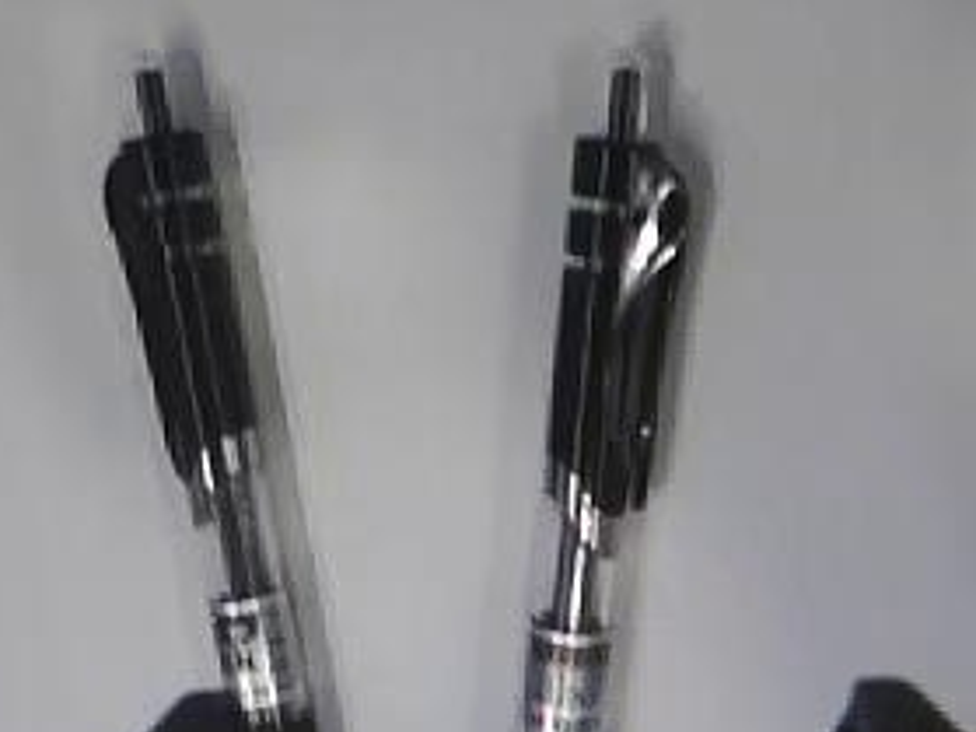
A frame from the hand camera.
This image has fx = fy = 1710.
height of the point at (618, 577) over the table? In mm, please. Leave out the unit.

0

